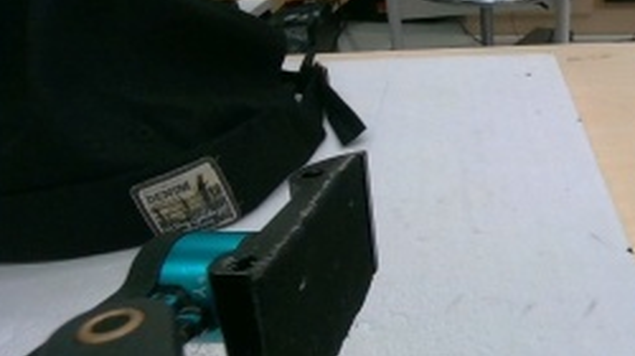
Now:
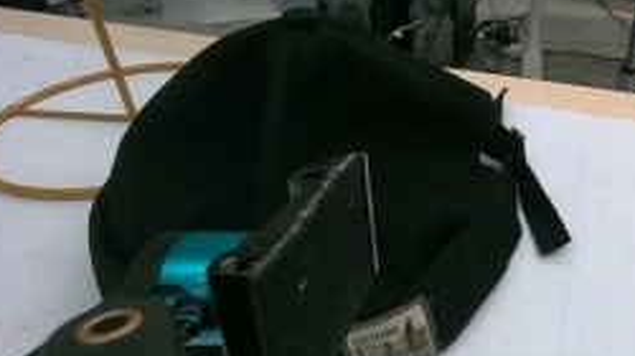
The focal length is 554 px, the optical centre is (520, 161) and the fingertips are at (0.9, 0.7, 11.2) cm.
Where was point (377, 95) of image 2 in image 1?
[155, 18]
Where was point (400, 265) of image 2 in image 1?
[184, 137]
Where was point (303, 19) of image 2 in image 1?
out of view
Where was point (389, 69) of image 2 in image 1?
out of view
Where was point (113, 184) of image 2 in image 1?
out of view
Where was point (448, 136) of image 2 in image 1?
[240, 60]
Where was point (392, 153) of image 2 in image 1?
[178, 66]
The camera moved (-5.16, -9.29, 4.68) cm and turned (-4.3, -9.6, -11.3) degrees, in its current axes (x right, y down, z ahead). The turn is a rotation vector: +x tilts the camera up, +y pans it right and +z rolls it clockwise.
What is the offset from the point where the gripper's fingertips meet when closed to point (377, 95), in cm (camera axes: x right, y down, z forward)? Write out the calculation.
Match in image 1: (155, 18)
Lens distortion: small
Without the rotation = (155, 18) rotated by (4.3, 9.6, 11.3) degrees = (304, -69)
Disparity in y = -69 − 95 = -164 px
Pixels from centre = -69 − 161 = -230 px
Depth = (focal length × move down − pixels from centre × move ahead) ÷ disparity = (554 × (-9.29) − (-230) × 4.68) ÷ (-164) = (-5146.66 − (-1076.4)) ÷ (-164) = -4070.26 ÷ (-164) = 24.8 cm
Right of the camera = (x − centre x) × depth ÷ focal length = (377 − 520) × 24.8 ÷ 554 = -6.4 cm
Down from the camera = (y − centre y) × depth ÷ focal length = (95 − 161) × 24.8 ÷ 554 = -3.0 cm
From the fingertips = (right, down, depth) − fingertips = (-6.4, -3.0, 24.8) − (0.9, 0.7, 11.2) = (-7.3, -3.7, 13.6) cm
Between the fingers? no
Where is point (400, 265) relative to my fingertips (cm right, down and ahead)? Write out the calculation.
Match in image 1: (184, 137)
Lens distortion: small
Without the rotation = (184, 137) rotated by (4.3, 9.6, 11.3) degrees = (311, 47)
Disparity in y = 47 − 265 = -218 px
Pixels from centre = 47 − 161 = -114 px
Depth = (focal length × move down − pixels from centre × move ahead) ÷ disparity = (554 × (-9.29) − (-114) × 4.68) ÷ (-218) = (-5146.66 − (-533.52)) ÷ (-218) = -4613.14 ÷ (-218) = 21.2 cm
Right of the camera = (x − centre x) × depth ÷ focal length = (400 − 520) × 21.2 ÷ 554 = -4.6 cm
Down from the camera = (y − centre y) × depth ÷ focal length = (265 − 161) × 21.2 ÷ 554 = 4.0 cm
From the fingertips = (right, down, depth) − fingertips = (-4.6, 4.0, 21.2) − (0.9, 0.7, 11.2) = (-5.5, 3.3, 10.0) cm
Between the fingers? no
